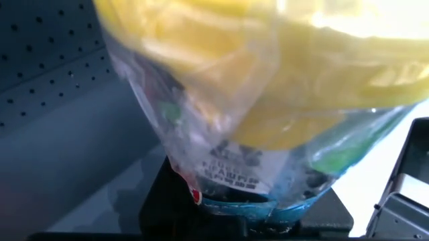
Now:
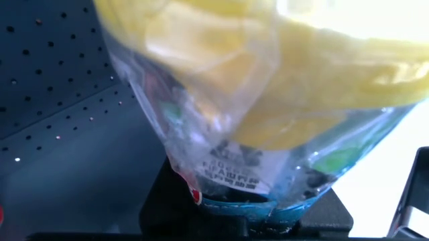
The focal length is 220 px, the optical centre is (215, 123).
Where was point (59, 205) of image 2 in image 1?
[44, 170]
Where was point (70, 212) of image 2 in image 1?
[55, 176]
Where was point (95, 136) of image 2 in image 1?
[81, 103]
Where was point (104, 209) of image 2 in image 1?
[90, 172]
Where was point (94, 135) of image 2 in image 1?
[80, 103]
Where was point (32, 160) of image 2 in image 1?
[14, 126]
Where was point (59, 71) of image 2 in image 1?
[36, 29]
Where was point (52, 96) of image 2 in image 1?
[30, 56]
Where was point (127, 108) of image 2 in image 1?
[114, 76]
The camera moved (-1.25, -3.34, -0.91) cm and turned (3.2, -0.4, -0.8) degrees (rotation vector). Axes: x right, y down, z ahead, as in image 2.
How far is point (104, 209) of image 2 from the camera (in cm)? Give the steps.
In image 1: (90, 172)
Lens distortion: small
Without the rotation = (90, 172) rotated by (-3.2, 0.4, 0.8) degrees = (90, 183)
Shift in y = 183 - 209 = -26 px
Pixels from centre = 183 - 123 = 60 px
Depth = (focal length * move down - pixels from centre * move ahead) / shift = (220 * (-3.34) - 60 * (-0.91)) / (-26) = (-734.8 - (-54.6)) / (-26) = -680.2 / (-26) = 26.2 cm
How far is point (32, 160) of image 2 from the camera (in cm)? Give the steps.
In image 1: (14, 126)
Lens distortion: small
Without the rotation = (14, 126) rotated by (-3.2, 0.4, 0.8) degrees = (16, 135)
Shift in y = 135 - 160 = -25 px
Pixels from centre = 135 - 123 = 12 px
Depth = (focal length * move down - pixels from centre * move ahead) / shift = (220 * (-3.34) - 12 * (-0.91)) / (-25) = (-734.8 - (-10.92)) / (-25) = -723.88 / (-25) = 29.0 cm
